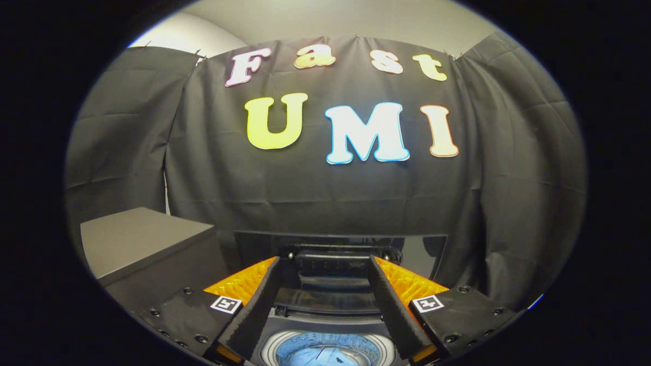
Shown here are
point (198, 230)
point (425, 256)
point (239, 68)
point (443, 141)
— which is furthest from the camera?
point (239, 68)

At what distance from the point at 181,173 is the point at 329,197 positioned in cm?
76.5

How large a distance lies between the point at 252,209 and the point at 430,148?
862mm

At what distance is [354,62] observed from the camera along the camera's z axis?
73.7 cm

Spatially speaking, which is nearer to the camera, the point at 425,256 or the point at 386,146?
the point at 425,256

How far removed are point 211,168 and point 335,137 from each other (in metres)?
0.614

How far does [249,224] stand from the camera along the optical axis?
777mm

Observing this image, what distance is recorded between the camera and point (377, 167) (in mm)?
715

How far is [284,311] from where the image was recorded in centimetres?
26.5

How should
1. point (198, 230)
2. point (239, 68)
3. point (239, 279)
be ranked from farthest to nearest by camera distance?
point (239, 68) → point (198, 230) → point (239, 279)

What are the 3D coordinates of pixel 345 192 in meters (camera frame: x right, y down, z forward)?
(0.081, 0.044, 0.736)

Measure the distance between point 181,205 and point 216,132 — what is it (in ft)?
1.515

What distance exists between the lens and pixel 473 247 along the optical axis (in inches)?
24.29

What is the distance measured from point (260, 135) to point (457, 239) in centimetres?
111.2

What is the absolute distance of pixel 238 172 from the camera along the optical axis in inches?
30.36

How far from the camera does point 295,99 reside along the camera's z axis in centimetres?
77.1

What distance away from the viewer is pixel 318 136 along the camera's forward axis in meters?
0.753

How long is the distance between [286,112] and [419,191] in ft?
2.386

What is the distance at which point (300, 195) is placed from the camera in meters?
0.761

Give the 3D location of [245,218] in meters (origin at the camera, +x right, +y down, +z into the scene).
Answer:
(-0.376, 0.187, 0.776)

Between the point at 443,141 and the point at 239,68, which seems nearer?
the point at 443,141

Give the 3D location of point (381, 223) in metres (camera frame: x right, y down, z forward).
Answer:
(0.237, 0.196, 0.719)

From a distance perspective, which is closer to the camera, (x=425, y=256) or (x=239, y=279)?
(x=239, y=279)
